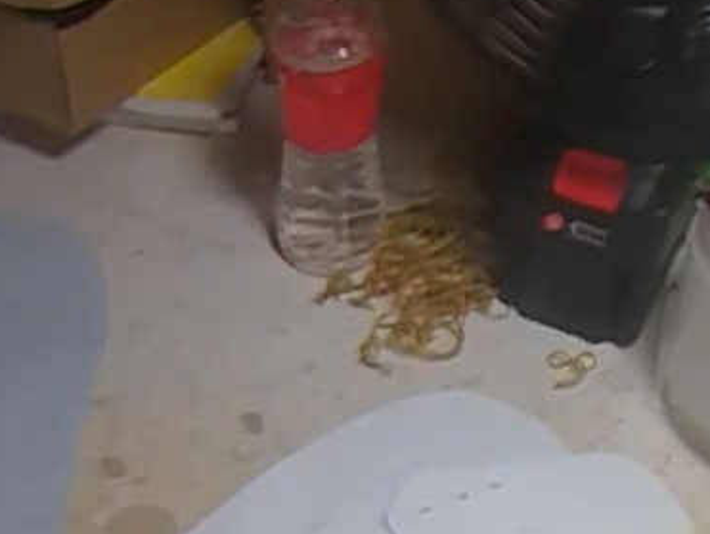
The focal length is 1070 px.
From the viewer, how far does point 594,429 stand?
0.495 meters

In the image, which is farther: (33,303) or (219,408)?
(33,303)

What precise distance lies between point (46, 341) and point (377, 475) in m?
0.189

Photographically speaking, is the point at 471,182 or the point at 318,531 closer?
the point at 318,531

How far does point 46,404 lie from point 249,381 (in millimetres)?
95

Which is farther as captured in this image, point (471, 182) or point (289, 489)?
point (471, 182)

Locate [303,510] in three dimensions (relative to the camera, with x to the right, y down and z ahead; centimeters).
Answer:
(-2.1, 10.0, 44.8)

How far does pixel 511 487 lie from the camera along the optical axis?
1.502ft

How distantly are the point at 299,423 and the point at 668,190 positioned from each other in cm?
19.8

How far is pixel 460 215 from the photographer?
23.26 inches

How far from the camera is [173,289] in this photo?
1.864 feet

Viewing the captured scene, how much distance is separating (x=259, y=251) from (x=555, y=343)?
171 mm

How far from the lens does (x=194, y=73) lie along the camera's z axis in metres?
0.696

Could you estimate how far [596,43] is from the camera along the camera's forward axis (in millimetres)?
448

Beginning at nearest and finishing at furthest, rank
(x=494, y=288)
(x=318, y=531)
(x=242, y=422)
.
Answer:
(x=318, y=531), (x=242, y=422), (x=494, y=288)

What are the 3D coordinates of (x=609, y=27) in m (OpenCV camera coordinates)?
(0.107, -0.100, 0.444)

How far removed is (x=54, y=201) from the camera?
0.624m

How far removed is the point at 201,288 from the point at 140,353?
5.6 centimetres

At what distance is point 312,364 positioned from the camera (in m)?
0.525

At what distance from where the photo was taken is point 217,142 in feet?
2.199

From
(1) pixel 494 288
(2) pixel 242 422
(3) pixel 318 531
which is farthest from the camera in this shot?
(1) pixel 494 288

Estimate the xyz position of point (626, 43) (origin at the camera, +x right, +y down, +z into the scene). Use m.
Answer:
(0.116, -0.096, 0.452)

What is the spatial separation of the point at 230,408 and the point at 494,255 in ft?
0.528
